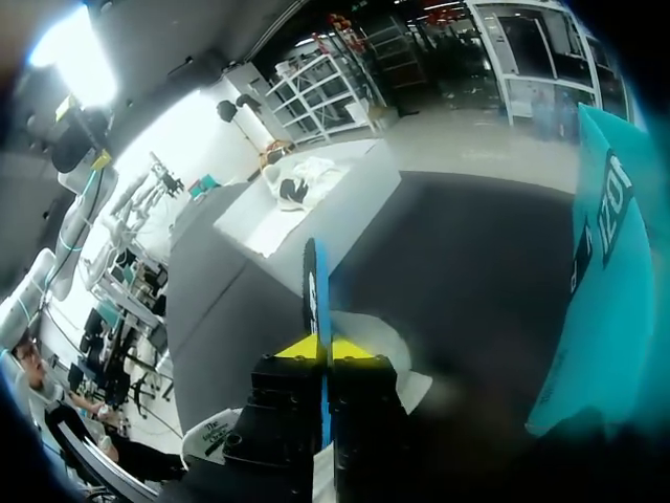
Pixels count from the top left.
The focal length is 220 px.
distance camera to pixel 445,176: 34 cm
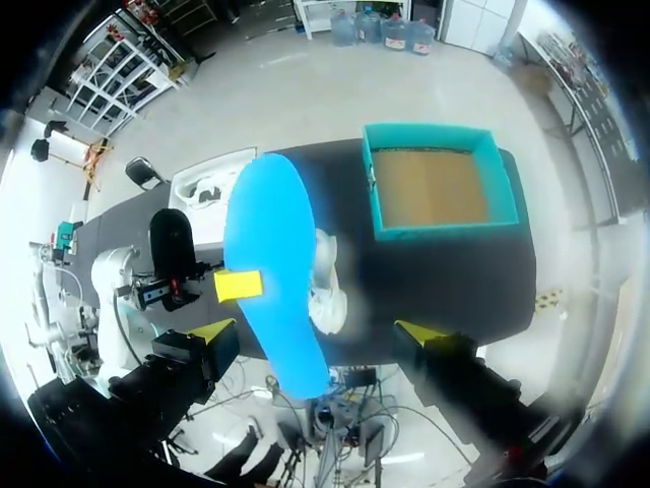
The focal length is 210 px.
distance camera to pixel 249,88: 177 cm
